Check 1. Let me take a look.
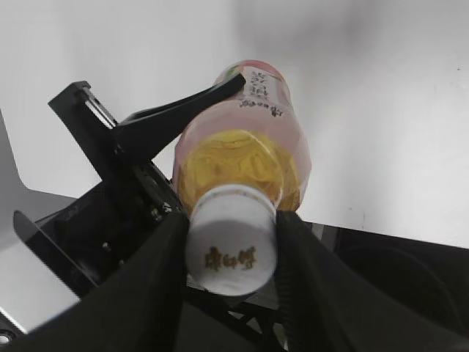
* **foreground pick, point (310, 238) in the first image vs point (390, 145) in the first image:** Point (310, 238) in the first image
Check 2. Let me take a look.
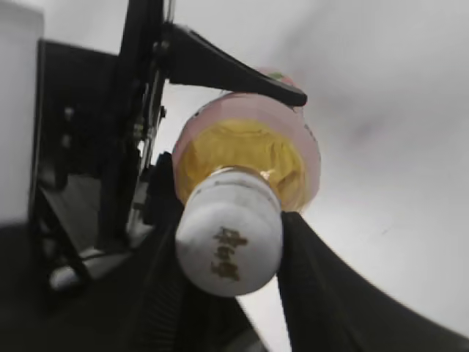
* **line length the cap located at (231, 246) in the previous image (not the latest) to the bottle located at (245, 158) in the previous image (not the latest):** 4 centimeters
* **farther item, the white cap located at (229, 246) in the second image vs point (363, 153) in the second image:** Point (363, 153) in the second image
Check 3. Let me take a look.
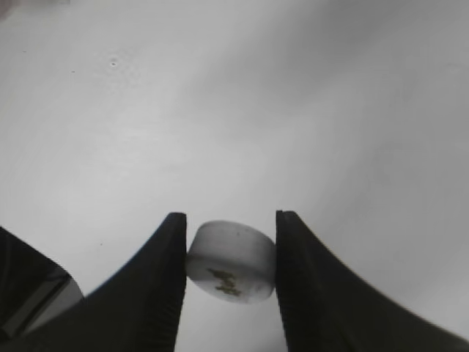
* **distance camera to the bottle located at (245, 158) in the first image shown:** 13 centimeters
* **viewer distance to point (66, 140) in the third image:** 26 centimeters
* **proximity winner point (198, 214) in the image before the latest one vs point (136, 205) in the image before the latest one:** Point (198, 214) in the image before the latest one
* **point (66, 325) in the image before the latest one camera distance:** 6 centimeters
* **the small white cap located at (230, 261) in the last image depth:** 10 centimeters
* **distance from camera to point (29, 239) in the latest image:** 29 centimeters
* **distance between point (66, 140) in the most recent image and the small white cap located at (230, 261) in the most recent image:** 20 centimeters
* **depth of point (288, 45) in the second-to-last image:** 35 centimeters
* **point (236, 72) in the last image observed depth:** 23 centimeters
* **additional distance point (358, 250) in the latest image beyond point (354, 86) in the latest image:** 4 centimeters
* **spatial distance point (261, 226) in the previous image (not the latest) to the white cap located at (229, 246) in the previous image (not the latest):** 1 centimeter
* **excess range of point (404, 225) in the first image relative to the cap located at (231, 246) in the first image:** 23 centimeters
